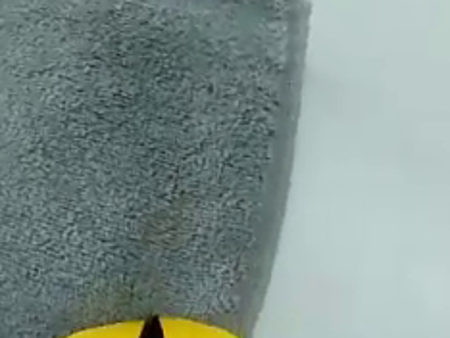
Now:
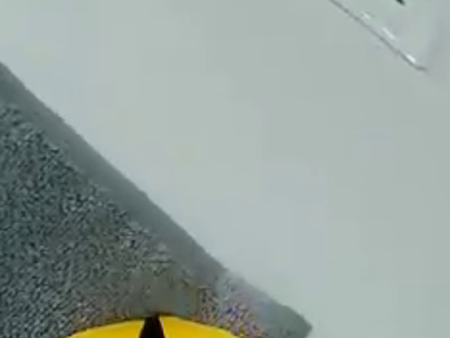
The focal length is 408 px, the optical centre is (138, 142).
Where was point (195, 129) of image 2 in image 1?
out of view
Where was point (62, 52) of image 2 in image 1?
out of view
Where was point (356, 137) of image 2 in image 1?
out of view
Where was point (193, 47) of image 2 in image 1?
out of view
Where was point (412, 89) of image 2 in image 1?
out of view
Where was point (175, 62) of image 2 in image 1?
out of view
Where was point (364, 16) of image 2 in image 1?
out of view
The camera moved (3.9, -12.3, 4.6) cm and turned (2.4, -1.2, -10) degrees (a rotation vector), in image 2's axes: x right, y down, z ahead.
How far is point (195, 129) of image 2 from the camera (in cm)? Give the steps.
In image 1: out of view, so can't triangulate
Depth by eye ≈ 15.9 cm
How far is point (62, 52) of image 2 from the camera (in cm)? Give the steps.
In image 1: out of view, so can't triangulate
Depth by eye ≈ 17.0 cm
